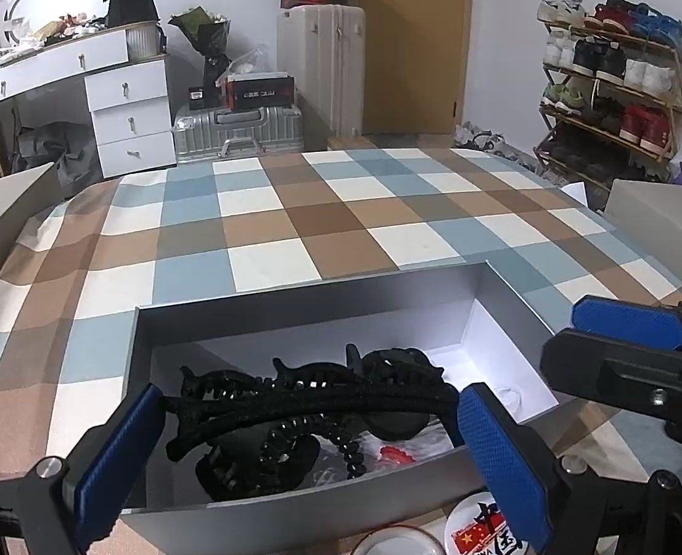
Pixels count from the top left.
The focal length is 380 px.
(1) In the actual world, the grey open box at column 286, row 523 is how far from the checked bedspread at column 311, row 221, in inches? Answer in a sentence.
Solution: It's about 11.5 inches.
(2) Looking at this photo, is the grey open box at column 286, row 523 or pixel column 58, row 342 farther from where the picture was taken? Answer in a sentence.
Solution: That would be pixel column 58, row 342.
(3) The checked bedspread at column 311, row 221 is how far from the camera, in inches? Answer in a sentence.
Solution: It's 14.3 inches away.
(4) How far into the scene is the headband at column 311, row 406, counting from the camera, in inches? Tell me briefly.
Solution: About 4.3 inches from the camera.
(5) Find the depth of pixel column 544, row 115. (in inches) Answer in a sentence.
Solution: It's about 57.6 inches away.
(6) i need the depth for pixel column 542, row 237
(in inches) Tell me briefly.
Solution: 14.6 inches, roughly.
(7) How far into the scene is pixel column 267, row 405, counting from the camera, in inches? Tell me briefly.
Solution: 4.2 inches or so.
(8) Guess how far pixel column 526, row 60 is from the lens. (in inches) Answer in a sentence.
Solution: It's 64.8 inches away.
